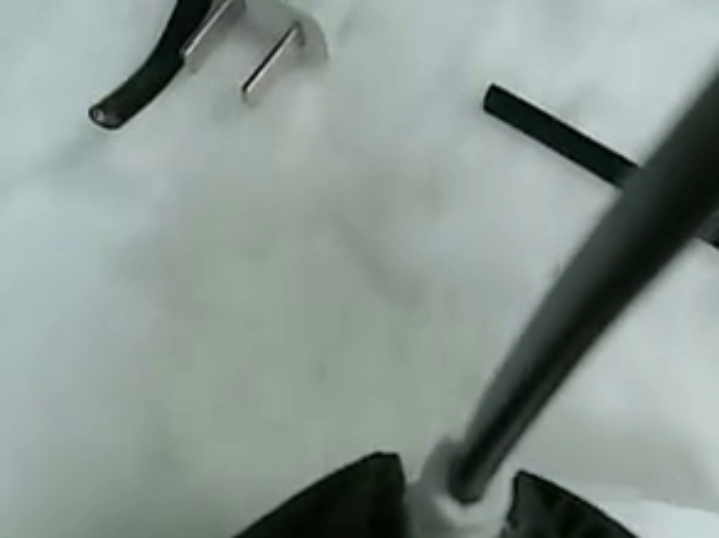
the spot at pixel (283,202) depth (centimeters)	19
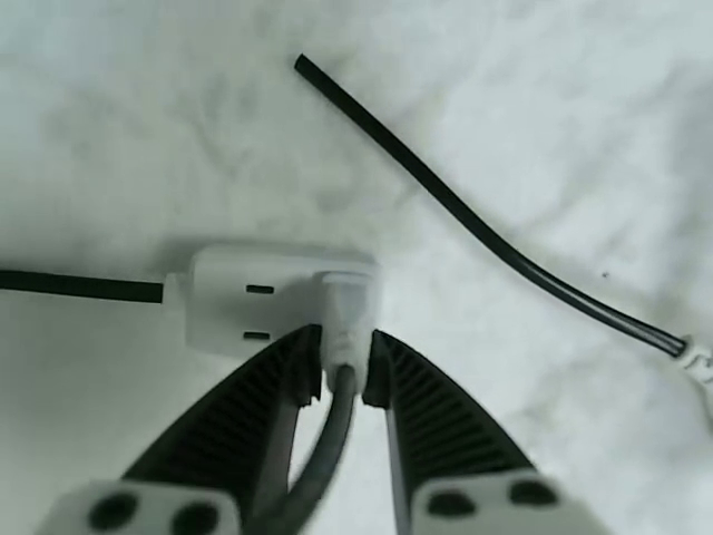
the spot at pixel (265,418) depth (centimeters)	9
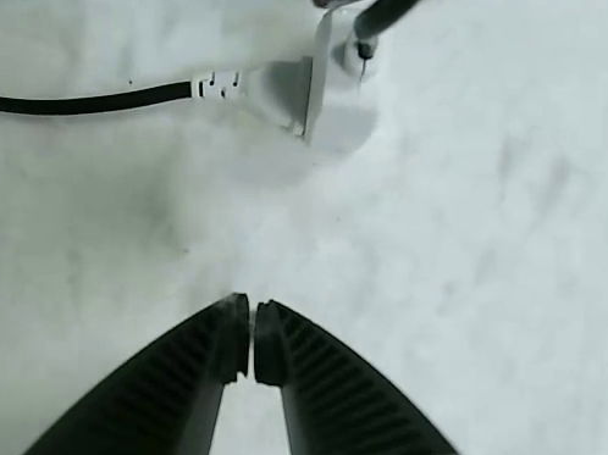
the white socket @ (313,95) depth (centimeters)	16
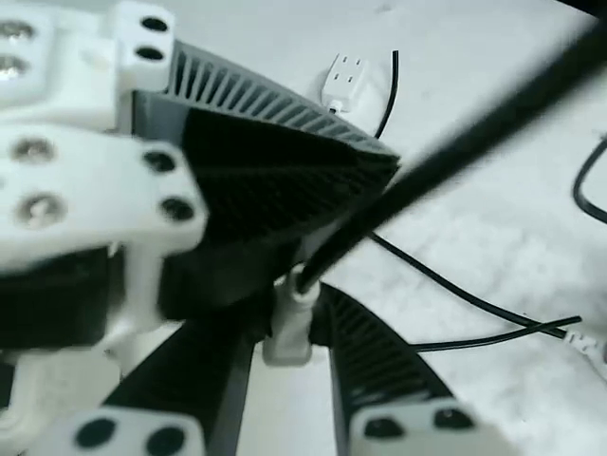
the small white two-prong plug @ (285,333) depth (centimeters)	12
